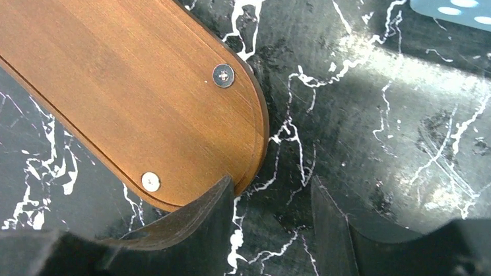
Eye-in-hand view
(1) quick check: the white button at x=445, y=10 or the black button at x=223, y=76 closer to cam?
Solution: The white button
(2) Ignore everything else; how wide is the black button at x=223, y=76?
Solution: ~0.011 m
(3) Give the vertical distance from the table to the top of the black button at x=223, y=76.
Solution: ~0.026 m
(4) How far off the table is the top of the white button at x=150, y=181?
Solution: ~0.028 m
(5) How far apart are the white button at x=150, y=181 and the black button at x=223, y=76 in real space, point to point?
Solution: ~0.075 m
